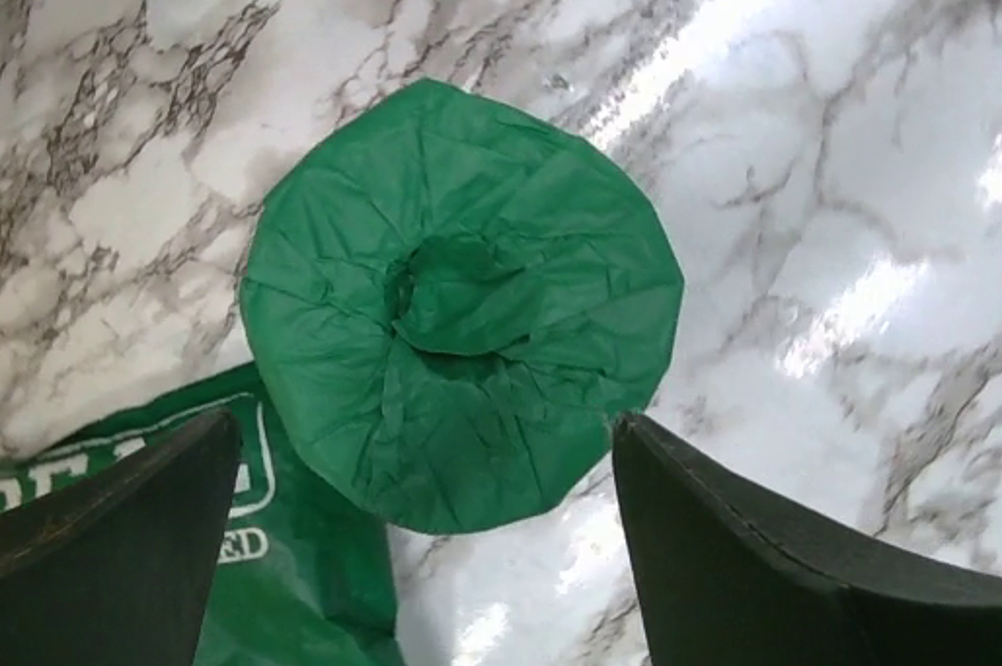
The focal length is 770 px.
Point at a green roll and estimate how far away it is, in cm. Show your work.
Pixel: (464, 283)
Edge pixels: (307, 460), (600, 152)
Apparent size = sqrt((600 - 307)^2 + (460 - 152)^2) = 425 px
Actual size: about 10.7 cm
Depth = focal length * actual size / apparent size = 770 * 10.7 / 425 = 19.4 cm
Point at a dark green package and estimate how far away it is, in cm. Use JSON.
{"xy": [297, 643], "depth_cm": 27.7}
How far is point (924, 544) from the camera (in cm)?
29.0
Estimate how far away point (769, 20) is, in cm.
28.4
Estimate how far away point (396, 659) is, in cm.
28.5
